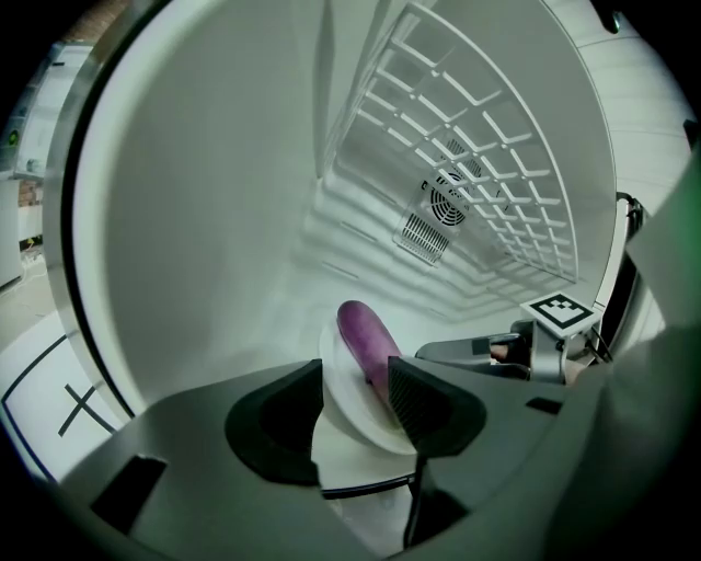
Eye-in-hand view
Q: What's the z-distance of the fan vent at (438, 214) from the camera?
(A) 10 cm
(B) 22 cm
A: (B) 22 cm
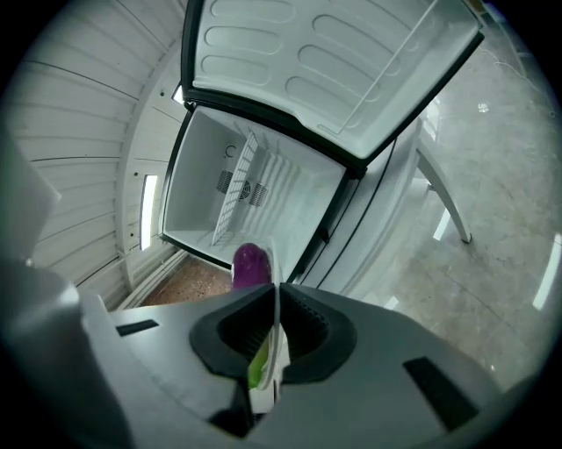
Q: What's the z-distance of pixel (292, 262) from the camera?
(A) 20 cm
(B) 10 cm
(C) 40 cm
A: (C) 40 cm
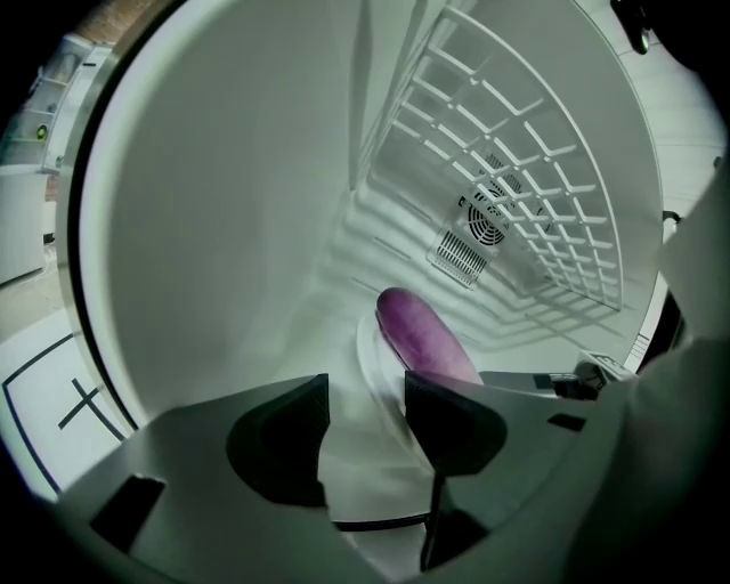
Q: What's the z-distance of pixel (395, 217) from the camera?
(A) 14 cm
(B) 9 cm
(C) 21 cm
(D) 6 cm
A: (C) 21 cm
